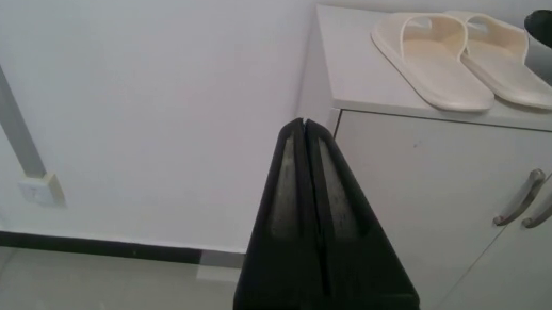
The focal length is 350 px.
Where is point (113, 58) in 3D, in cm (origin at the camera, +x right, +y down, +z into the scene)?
(-23.7, -14.1, 49.4)

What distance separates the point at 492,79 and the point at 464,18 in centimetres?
6.9

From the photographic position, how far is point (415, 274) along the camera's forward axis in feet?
1.389

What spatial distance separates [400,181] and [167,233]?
1.882 ft

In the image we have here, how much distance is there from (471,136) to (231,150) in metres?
0.393

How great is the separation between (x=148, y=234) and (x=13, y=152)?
0.298 m

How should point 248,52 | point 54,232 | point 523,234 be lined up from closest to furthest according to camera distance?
point 523,234 → point 248,52 → point 54,232

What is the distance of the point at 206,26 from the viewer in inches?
18.39

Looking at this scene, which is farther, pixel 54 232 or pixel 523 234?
pixel 54 232

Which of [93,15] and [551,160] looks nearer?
[551,160]

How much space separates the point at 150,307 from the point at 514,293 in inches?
25.88

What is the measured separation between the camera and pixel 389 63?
0.318m

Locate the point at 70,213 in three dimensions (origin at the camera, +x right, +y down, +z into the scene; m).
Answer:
(-0.425, 0.121, 0.708)

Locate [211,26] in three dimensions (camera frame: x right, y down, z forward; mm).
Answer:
(-89, -177, 467)

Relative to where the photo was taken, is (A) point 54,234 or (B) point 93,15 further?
(A) point 54,234

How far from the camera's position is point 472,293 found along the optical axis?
455 millimetres

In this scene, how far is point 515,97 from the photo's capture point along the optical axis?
0.905ft

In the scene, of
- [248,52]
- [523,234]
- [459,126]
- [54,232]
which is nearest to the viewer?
[459,126]

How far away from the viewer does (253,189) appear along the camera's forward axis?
655 mm

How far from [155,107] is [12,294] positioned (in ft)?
1.766

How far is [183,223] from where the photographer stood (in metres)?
0.724

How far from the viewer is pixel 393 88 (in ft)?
0.921

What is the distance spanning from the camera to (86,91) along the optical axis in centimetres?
52.7
